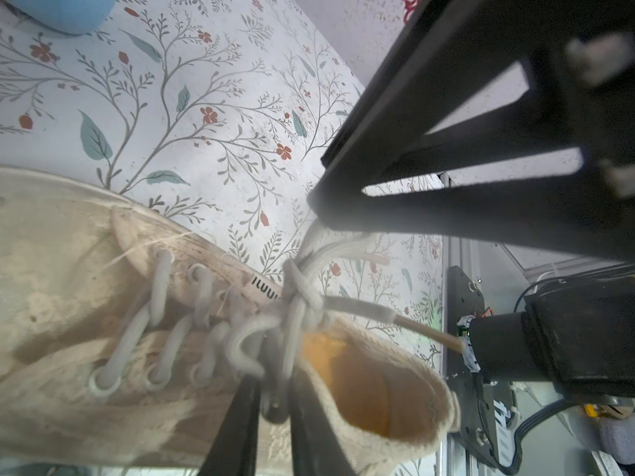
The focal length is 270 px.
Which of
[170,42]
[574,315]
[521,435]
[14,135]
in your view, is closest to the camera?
[14,135]

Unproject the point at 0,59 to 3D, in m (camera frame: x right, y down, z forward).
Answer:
(-0.172, -0.092, 0.121)

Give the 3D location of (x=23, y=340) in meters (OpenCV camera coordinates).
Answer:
(-0.089, 0.029, 0.069)

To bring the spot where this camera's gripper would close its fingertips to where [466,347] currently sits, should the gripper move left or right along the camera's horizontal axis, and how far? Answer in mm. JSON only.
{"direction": "right", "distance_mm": 173}

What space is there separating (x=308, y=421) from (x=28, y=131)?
18.4cm

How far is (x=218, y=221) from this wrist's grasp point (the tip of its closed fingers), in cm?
11.5

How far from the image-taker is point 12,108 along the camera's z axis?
0.118 meters

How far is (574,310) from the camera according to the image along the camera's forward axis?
0.875 feet

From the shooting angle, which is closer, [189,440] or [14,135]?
[189,440]

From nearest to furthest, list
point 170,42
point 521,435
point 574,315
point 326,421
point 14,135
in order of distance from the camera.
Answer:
point 326,421 → point 14,135 → point 170,42 → point 574,315 → point 521,435

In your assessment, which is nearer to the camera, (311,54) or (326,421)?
(326,421)

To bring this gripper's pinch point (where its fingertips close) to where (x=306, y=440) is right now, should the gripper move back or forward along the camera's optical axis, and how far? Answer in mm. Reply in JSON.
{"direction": "back", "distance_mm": 29}

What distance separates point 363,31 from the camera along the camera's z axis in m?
0.424

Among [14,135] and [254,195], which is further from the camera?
[254,195]

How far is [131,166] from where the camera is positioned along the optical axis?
0.149 metres

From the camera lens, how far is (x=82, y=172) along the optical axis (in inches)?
5.13

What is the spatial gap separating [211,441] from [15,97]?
0.614ft

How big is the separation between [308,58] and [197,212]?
0.273m

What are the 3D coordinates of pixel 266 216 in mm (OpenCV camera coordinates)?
(-41, -16, 204)

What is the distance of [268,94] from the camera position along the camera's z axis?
0.852 feet

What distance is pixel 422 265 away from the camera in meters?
0.335

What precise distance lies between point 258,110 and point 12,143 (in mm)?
173

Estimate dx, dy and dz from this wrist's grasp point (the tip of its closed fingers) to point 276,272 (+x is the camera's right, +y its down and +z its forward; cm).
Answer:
(-1.8, -2.6, 9.8)

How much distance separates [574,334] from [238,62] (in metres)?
0.380

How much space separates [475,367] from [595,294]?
0.391 ft

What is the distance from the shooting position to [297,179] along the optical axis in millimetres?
243

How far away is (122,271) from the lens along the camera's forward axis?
90 mm
